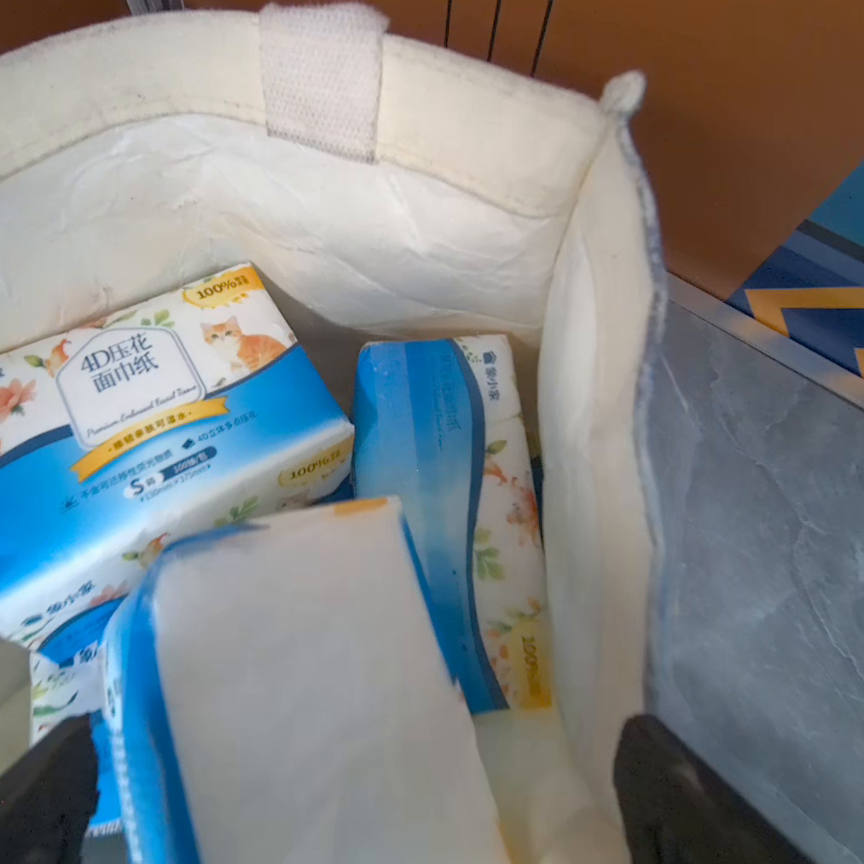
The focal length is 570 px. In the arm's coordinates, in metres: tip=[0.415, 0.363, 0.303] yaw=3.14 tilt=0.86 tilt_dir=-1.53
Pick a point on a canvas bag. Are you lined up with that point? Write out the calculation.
Canvas bag: at (429, 193)
Where the gripper would land if lowered vertically: (367, 736)
Offset right in the picture ≈ 0.019 m
Offset up in the picture ≈ 0.144 m
Picture right, in the arm's axes = (cos(yaw), sin(yaw)) = (cos(3.14), sin(3.14)) = (-1.000, 0.002)
Picture up, in the arm's axes = (-sin(yaw), cos(yaw)) = (-0.002, -1.000)
Move = offset right × picture right + offset up × picture up = 0.019 × (-1.000, 0.002) + 0.144 × (-0.002, -1.000) = (-0.019, -0.144) m
Target = tip + move = (0.415, 0.363) + (-0.019, -0.144) = (0.396, 0.219) m
Length of the move = √((-0.019)² + (-0.144)²) = 0.145 m
Lined up (within 0.02 m)? 0.145 ≥ 0.02, so no
